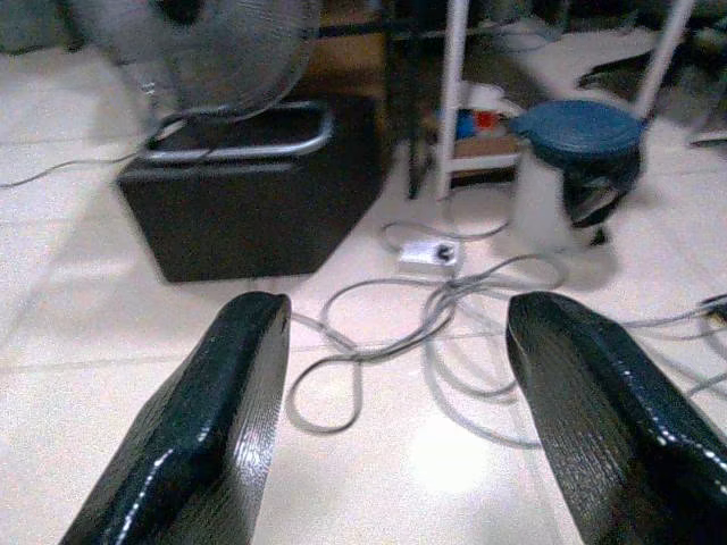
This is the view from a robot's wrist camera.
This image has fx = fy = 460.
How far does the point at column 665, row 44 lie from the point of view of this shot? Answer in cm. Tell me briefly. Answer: It's 101.4cm away.
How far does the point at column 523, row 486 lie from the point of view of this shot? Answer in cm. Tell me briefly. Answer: It's 74.4cm away.
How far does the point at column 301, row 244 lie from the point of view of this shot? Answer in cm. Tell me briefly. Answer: It's 101.2cm away.
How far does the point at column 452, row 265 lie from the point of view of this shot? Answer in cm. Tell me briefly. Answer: It's 103.9cm away.
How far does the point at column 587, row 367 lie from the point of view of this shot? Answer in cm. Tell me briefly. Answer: It's 7.0cm away.
